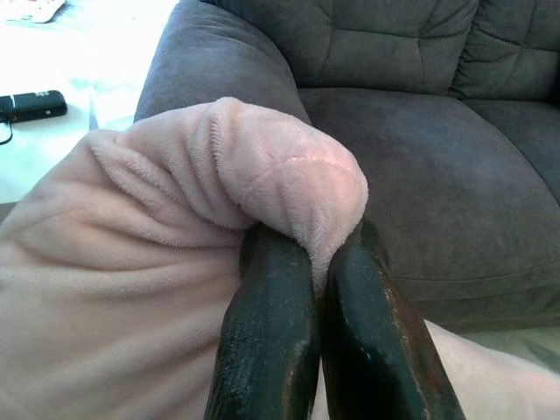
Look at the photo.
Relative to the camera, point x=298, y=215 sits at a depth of 7.2 cm.
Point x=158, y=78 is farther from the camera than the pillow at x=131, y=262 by 39.0 cm.
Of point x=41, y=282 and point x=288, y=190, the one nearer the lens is point x=288, y=190.
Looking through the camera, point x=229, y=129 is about 9.1 cm away.
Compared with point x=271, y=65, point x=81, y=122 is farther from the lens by 13.0 cm.
